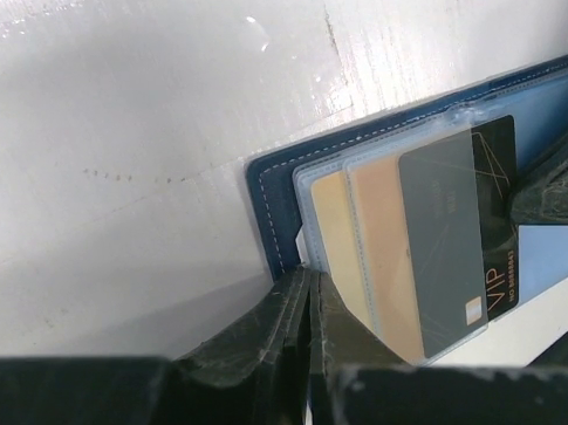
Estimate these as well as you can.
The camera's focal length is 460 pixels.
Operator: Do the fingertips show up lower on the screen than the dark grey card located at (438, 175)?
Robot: Yes.
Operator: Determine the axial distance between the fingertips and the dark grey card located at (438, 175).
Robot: Still 3.4 cm.
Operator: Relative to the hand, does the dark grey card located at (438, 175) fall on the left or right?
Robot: Right!
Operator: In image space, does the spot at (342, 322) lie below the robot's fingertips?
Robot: Yes.
